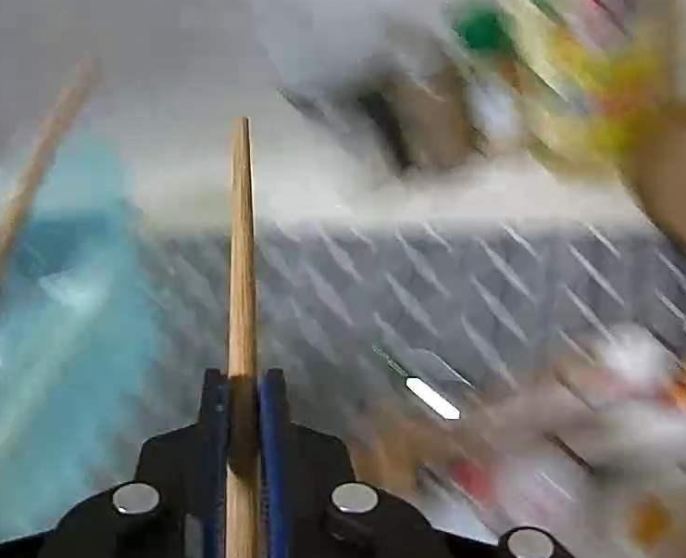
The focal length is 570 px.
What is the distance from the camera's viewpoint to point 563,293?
0.312m

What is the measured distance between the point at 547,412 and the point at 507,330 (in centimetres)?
5.6

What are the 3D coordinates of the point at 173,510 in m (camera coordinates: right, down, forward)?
(-0.024, 0.035, 0.077)

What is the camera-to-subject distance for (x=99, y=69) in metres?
0.512

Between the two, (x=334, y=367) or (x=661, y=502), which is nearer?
(x=661, y=502)

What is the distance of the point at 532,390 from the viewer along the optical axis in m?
0.282

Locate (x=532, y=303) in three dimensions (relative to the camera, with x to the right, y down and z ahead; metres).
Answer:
(0.110, 0.015, 0.316)

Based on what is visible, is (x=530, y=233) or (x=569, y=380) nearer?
(x=569, y=380)

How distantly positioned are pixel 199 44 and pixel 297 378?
31.3cm

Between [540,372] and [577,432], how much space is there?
0.135 ft

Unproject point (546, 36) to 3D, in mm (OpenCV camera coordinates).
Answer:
(122, -135, 293)

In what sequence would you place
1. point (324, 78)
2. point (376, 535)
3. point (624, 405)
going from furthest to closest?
point (324, 78) > point (624, 405) > point (376, 535)

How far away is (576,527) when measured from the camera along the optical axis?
0.226 m

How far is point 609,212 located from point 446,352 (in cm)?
14.4

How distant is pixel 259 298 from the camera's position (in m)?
0.388

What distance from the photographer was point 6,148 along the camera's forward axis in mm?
650

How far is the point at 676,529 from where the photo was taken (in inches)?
8.04

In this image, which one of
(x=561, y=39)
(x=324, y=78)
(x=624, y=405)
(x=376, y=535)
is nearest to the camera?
(x=376, y=535)

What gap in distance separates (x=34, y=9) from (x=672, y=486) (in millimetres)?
637

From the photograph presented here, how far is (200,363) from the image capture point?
0.368 metres

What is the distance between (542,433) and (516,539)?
0.673 ft

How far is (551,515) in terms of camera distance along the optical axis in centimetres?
23.4

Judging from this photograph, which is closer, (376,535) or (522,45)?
(376,535)
